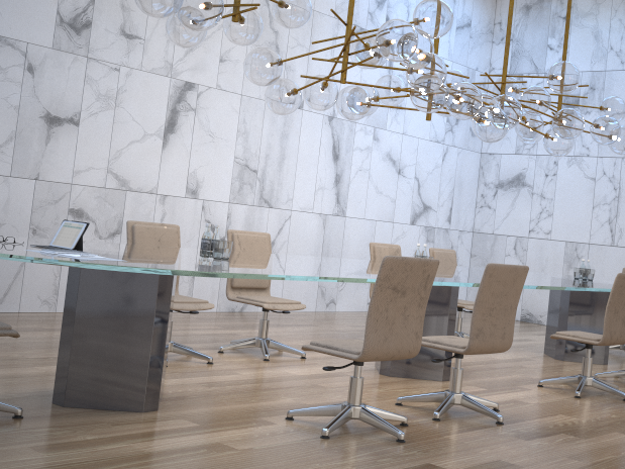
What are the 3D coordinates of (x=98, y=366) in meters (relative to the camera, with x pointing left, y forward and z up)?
(1.15, 4.98, -0.71)

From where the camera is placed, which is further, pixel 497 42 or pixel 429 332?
pixel 497 42

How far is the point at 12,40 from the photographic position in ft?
27.4

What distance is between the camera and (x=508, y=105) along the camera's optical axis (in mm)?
6930

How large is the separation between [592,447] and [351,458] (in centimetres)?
161

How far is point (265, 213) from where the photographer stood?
10755mm

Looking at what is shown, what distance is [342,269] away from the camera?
6027mm

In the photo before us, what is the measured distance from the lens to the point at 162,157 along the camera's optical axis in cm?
963

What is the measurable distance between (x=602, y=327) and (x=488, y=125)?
3.43 m

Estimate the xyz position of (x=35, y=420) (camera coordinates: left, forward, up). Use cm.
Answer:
(137, 463, -92)

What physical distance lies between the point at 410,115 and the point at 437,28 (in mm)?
6542

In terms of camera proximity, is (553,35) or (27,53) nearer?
(27,53)

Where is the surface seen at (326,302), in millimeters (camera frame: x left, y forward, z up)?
(-188, 11661, -877)

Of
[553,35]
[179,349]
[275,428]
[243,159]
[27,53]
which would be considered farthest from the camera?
[553,35]

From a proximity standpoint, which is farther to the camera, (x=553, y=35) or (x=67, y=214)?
(x=553, y=35)

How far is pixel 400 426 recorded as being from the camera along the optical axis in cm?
527

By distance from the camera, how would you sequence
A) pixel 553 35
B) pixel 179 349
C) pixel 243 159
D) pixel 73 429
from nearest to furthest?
pixel 73 429, pixel 179 349, pixel 243 159, pixel 553 35

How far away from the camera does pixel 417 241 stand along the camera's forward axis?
1293cm

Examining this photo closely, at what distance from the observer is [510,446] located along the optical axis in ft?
16.4

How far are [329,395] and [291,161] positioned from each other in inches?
211

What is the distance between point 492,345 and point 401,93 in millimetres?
2785

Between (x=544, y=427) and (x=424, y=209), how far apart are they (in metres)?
7.53

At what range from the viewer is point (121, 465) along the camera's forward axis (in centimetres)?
398
